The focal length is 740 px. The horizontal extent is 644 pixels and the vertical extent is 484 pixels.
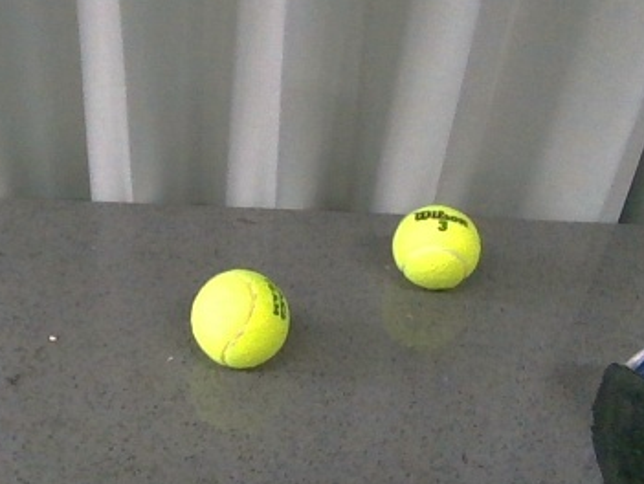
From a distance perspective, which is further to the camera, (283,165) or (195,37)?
(283,165)

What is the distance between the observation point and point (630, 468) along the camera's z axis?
9.7 cm

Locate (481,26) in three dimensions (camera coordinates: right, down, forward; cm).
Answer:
(13.3, -18.2, 64.0)

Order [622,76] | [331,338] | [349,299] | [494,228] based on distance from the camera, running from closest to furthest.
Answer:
[331,338] < [349,299] < [622,76] < [494,228]

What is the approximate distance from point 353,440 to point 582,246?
1.198 ft

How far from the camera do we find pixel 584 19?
0.668 m

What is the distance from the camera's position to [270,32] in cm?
61.5

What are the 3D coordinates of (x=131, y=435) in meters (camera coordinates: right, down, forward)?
(-0.118, 0.120, 0.441)

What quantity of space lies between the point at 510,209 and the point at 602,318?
0.179 m

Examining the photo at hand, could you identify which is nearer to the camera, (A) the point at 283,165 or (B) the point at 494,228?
(A) the point at 283,165

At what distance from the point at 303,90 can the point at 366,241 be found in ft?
0.488

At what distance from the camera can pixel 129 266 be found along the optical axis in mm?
600

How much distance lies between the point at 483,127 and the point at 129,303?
0.370m

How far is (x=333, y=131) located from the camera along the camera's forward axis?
2.283 feet

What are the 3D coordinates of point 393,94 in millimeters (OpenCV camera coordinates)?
(64, -135, 684)

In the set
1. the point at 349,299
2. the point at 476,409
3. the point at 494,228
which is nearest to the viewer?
the point at 476,409

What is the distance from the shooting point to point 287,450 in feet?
1.479

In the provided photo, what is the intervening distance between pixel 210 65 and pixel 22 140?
0.646 ft

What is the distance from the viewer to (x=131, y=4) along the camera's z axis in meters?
0.588

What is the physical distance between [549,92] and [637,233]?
0.566ft

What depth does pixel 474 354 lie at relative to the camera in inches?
22.02

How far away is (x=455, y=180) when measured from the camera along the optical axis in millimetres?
731

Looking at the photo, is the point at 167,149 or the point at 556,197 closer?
the point at 167,149
